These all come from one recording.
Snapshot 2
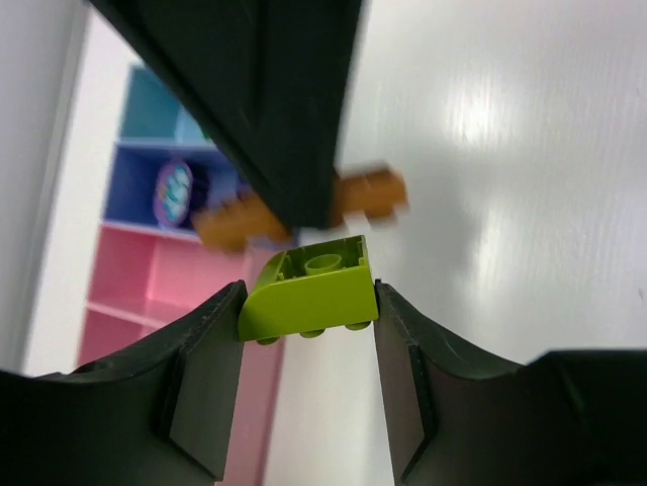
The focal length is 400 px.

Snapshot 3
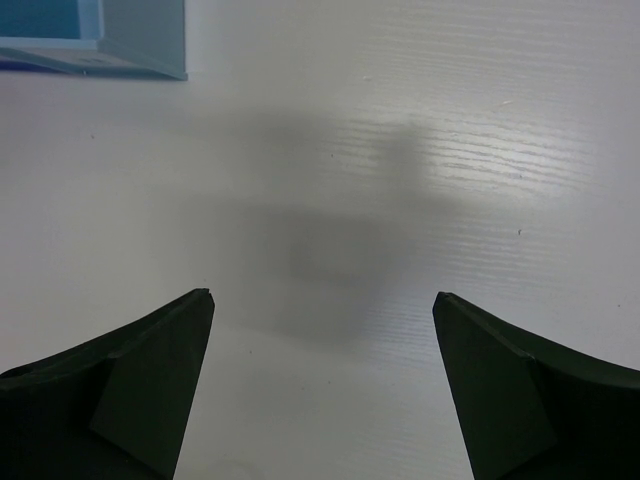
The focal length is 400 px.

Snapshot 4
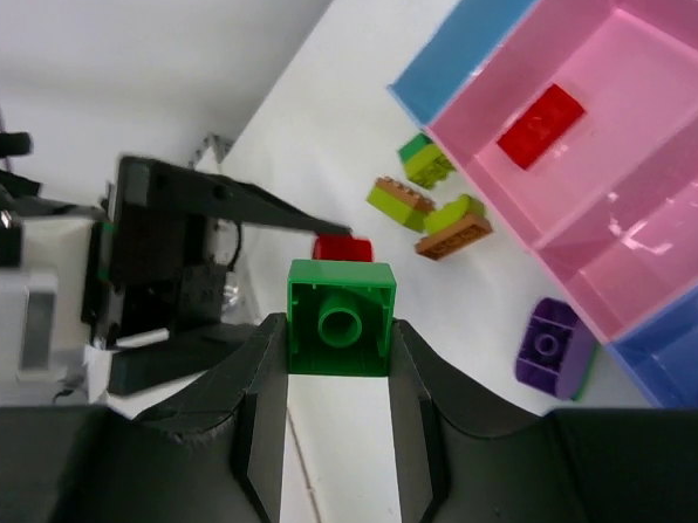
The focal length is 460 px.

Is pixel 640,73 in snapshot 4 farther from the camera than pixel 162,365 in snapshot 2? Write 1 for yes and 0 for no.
1
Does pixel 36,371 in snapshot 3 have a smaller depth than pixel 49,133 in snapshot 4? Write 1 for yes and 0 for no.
1
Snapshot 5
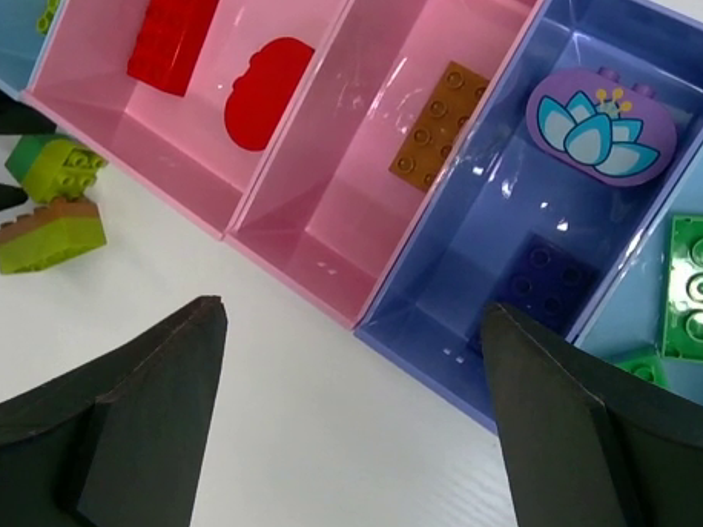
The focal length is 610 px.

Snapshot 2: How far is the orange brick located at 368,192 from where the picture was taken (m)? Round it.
0.11
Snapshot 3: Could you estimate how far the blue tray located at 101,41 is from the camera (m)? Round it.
0.17
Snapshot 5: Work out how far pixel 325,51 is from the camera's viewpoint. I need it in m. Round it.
0.26
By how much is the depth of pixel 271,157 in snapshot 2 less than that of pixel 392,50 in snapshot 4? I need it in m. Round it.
0.45
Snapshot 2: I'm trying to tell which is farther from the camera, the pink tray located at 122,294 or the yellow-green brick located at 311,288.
pink tray
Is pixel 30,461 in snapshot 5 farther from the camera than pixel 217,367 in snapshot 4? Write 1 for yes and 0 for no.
0
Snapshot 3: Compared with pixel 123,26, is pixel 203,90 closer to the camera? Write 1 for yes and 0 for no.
0
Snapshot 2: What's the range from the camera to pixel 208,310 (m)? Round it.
0.11
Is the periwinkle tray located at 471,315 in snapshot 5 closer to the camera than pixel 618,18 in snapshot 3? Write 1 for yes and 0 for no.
0
